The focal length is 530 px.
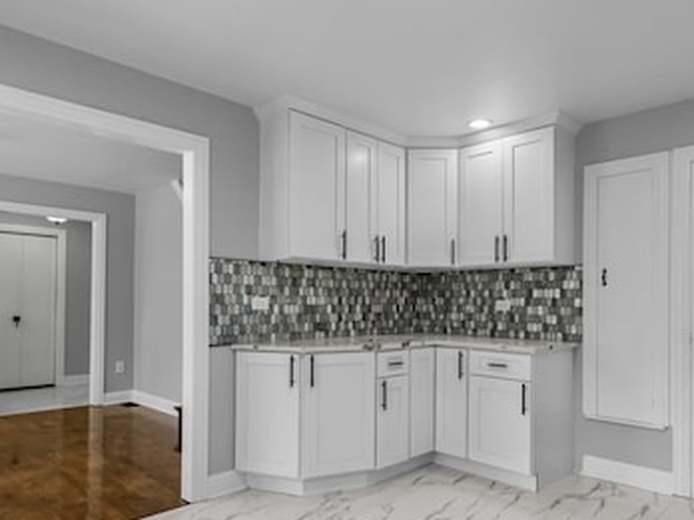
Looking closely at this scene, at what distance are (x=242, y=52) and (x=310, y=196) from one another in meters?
0.94

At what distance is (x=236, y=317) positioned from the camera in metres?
3.34

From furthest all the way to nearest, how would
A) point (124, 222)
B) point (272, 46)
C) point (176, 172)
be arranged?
point (124, 222), point (176, 172), point (272, 46)

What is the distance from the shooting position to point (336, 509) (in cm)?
283

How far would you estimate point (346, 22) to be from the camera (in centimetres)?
246

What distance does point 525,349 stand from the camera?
309 centimetres

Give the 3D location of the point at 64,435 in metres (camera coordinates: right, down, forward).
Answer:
(-2.41, 1.53, 4.62)

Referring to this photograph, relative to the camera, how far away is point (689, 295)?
2.98m

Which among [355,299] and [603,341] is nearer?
[603,341]

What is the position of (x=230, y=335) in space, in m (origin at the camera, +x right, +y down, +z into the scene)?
(-0.70, 0.48, 3.28)

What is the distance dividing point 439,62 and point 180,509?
108 inches

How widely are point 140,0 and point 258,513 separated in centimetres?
248

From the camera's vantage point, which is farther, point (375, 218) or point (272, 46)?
point (375, 218)

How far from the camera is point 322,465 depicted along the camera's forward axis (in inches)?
120

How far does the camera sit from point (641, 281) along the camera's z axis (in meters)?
3.19

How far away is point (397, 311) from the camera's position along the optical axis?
4419 millimetres

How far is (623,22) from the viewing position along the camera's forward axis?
2359 millimetres

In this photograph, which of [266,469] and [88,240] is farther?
[88,240]

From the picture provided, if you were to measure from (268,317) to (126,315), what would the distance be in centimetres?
341

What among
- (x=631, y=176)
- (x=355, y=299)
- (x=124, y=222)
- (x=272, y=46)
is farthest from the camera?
(x=124, y=222)

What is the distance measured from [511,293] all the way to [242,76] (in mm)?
2328

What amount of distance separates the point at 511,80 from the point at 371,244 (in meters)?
1.37

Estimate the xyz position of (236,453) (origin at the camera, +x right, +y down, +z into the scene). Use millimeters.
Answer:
(-665, 1188, 3186)
